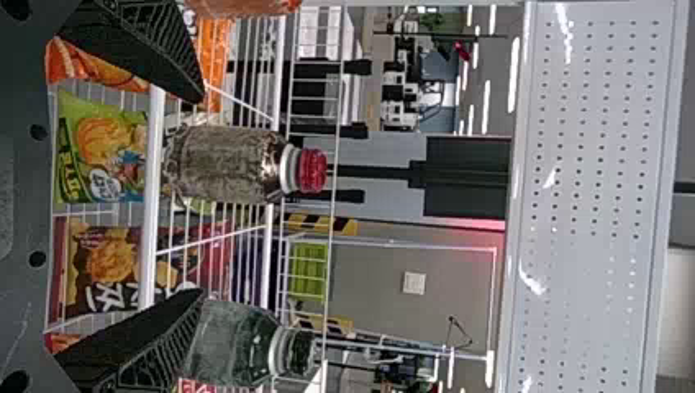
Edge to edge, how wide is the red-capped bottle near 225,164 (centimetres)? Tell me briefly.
The red-capped bottle near 225,164 measures 6.3 centimetres across.

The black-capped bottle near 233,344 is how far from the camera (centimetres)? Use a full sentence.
The estimated depth of the black-capped bottle near 233,344 from the camera is 30.1 centimetres.

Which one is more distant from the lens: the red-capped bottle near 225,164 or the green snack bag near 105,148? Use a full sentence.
Checking the red-capped bottle near 225,164 against the green snack bag near 105,148, the farther from the camera turns out to be the green snack bag.

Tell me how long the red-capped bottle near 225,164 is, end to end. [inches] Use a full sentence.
In the real world, the longest dimension of the red-capped bottle near 225,164 is about 5.3 inches.

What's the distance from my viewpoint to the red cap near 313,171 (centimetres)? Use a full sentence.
The red cap near 313,171 appears at a camera distance of 29.3 centimetres.

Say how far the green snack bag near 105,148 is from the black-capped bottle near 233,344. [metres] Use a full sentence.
The distance of the green snack bag near 105,148 from the black-capped bottle near 233,344 is about 0.344 metres.

